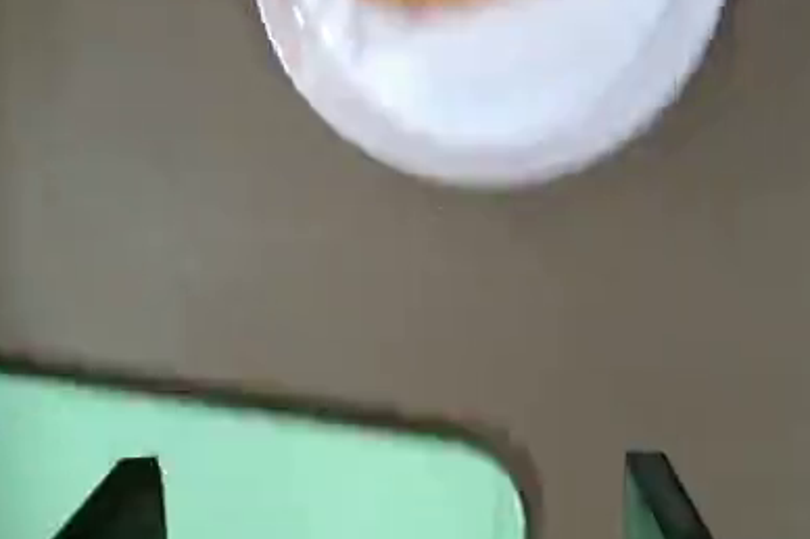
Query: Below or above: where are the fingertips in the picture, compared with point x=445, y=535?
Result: The fingertips appear above point x=445, y=535 in the picture.
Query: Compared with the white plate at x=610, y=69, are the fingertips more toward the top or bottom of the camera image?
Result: The fingertips are closer to the bottom edge than the white plate at x=610, y=69.
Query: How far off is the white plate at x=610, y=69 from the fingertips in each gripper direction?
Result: 2.9 inches to the right, 3.0 inches up and 7.0 inches forward to get there.
